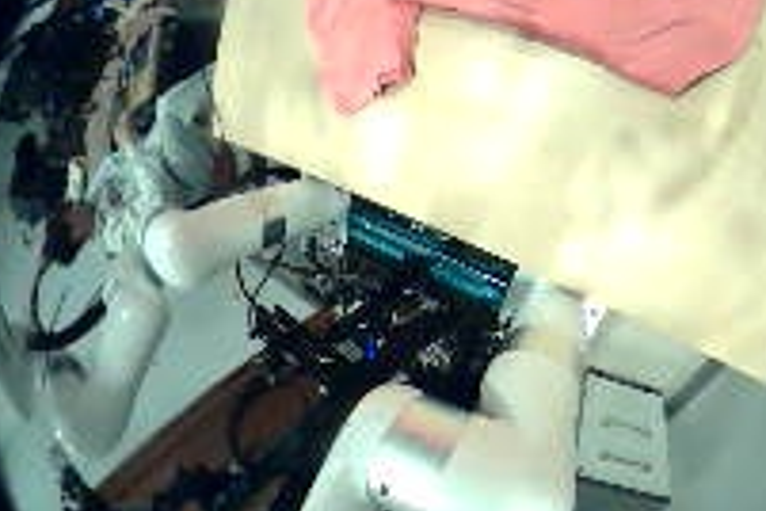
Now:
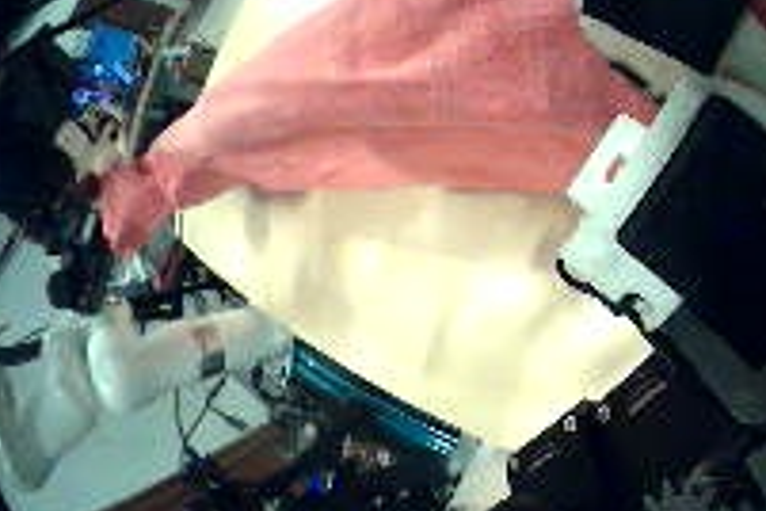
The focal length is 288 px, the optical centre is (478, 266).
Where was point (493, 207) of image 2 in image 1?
[553, 53]
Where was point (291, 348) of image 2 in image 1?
[346, 215]
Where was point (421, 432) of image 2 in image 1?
[473, 280]
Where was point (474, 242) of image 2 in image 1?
[535, 84]
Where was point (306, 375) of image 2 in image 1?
[361, 239]
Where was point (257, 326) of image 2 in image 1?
[313, 194]
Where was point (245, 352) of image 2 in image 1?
[305, 217]
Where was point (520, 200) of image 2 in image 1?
[578, 47]
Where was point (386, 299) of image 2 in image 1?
[448, 143]
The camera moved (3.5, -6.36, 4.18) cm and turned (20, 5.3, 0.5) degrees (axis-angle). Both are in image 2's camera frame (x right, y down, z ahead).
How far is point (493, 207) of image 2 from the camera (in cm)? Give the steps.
Match in image 1: (553, 53)
Lens distortion: too large to triangulate
Depth ≈ 27.6 cm
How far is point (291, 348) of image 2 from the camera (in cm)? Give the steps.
Match in image 1: (346, 215)
Lens distortion: too large to triangulate
Depth ≈ 43.5 cm
